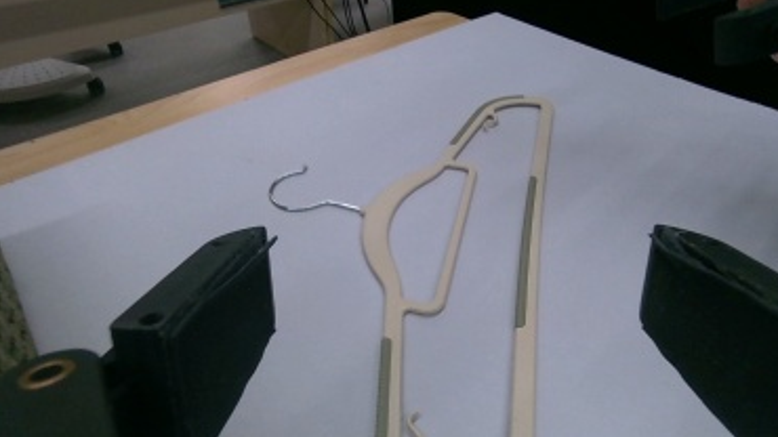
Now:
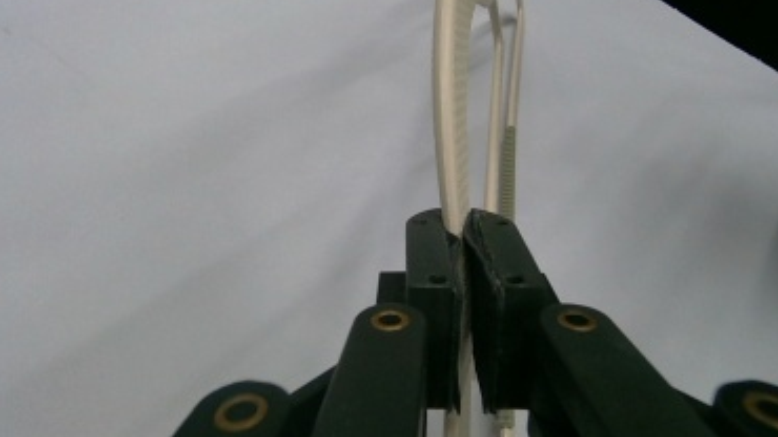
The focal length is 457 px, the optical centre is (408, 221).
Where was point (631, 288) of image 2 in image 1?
[633, 262]
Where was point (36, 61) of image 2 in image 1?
[265, 172]
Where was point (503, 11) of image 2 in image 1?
[534, 103]
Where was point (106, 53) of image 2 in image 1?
[296, 163]
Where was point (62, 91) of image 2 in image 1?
[279, 185]
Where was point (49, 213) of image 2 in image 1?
[285, 241]
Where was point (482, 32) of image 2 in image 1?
[519, 119]
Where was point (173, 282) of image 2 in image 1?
[349, 269]
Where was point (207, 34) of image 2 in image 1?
[347, 146]
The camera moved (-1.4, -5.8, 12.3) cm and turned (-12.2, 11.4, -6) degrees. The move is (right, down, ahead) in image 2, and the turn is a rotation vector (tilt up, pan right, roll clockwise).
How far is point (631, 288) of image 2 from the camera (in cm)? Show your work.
Same point in image 1: (633, 262)
Lens distortion: small
Without the rotation = (633, 262) rotated by (12.2, -11.4, 6) degrees = (528, 182)
Shift in y = 182 - 288 = -106 px
Pixels from centre = 182 - 221 = -39 px
Depth = (focal length * move down - pixels from centre * move ahead) / shift = (457 * (-5.8) - (-39) * 12.3) / (-106) = (-2650.6 - (-479.7)) / (-106) = -2170.9 / (-106) = 20.5 cm
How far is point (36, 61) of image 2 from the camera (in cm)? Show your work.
Same point in image 1: (265, 172)
Lens distortion: small
Without the rotation = (265, 172) rotated by (12.2, -11.4, 6) degrees = (158, 38)
Shift in x = 158 - 36 = 122 px
Pixels from centre = 158 - 408 = -250 px
Depth = (focal length * move right - pixels from centre * move ahead) / shift = (457 * (-1.4) - (-250) * 12.3) / 122 = (-639.8 - (-3075)) / 122 = 2435.2 / 122 = 20.0 cm
